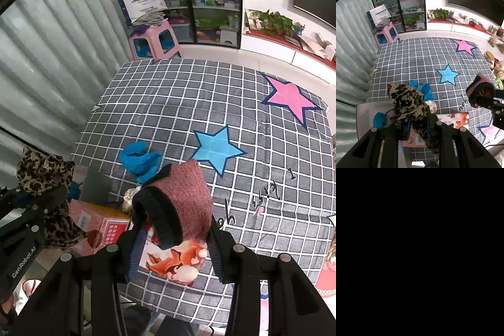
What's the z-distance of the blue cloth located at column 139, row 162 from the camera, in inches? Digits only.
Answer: 14.0
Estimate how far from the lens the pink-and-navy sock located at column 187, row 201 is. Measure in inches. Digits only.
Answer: 3.8
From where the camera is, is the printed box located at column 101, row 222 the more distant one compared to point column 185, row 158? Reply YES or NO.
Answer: NO
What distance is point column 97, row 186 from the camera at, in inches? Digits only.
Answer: 13.3
